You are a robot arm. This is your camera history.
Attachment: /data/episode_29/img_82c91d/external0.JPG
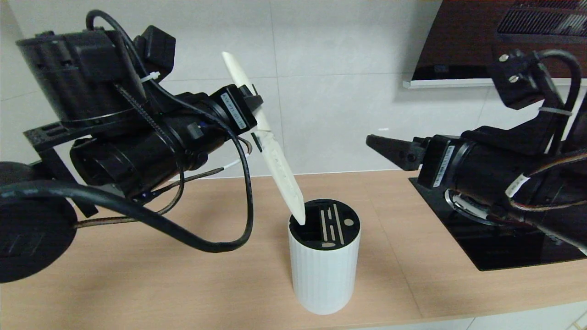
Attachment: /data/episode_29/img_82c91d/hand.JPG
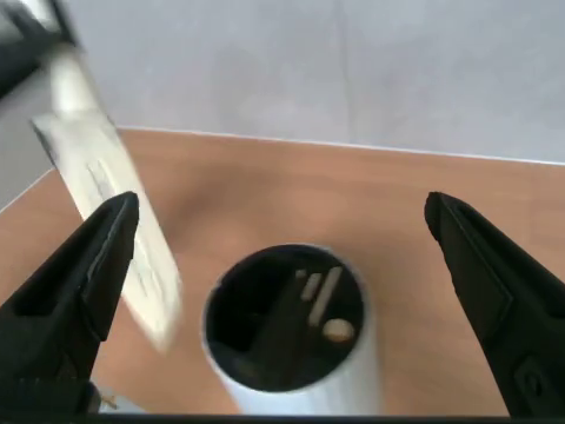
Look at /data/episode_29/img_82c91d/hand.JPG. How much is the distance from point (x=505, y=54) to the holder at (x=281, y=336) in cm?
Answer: 50.5 cm
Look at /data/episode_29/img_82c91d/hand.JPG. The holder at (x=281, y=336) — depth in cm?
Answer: Maybe 32.2 cm.
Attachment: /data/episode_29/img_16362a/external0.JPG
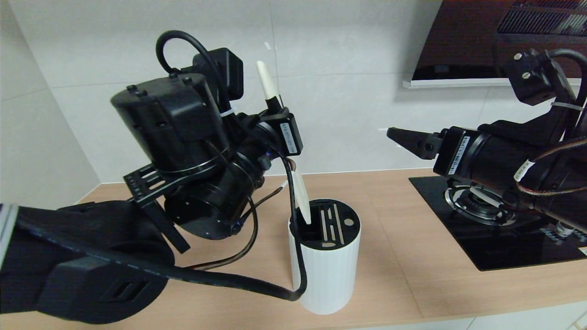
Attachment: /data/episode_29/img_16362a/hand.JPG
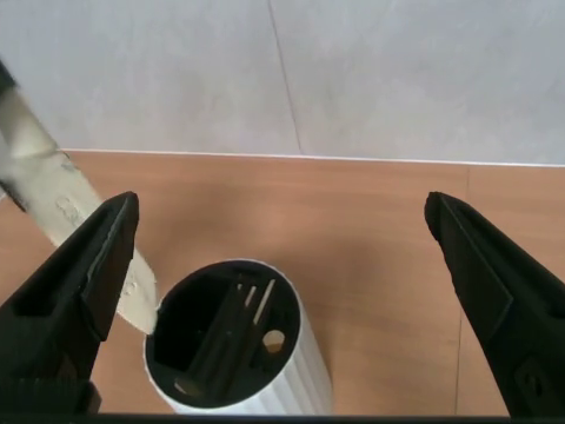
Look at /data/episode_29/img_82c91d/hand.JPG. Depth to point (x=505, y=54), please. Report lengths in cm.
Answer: Its depth is about 55.1 cm.
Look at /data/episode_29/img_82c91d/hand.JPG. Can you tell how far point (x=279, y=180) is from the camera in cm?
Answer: Depth: 80.8 cm.
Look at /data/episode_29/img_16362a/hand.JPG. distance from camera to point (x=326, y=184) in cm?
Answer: Roughly 76.0 cm from the viewpoint.
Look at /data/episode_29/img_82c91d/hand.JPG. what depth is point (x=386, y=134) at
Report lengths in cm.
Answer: About 72.6 cm.
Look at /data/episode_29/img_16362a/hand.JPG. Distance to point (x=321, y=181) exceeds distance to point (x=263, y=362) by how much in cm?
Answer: 45.4 cm.
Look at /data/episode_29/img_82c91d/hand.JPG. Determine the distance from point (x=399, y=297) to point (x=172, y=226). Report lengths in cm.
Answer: That's roughly 45.9 cm.
